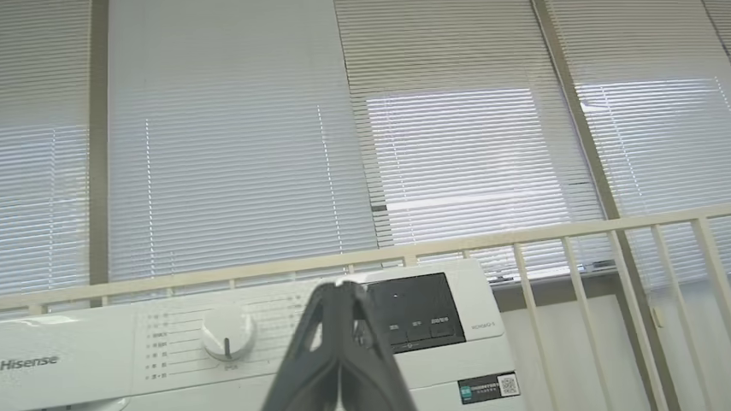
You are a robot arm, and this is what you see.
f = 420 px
Operator: Compute the depth of pixel (306, 149) in camera coordinates. (in m) No need to be exact.
Robot: 1.3
Operator: What's the depth of pixel (151, 374) in this frame in m? No need to be exact.
Robot: 0.4
Operator: Who is nearer to the camera, pixel (260, 337) or pixel (373, 99)?
Robot: pixel (260, 337)
Operator: For this image, determine the depth of pixel (328, 122). (in m) No need to be exact.
Robot: 1.3
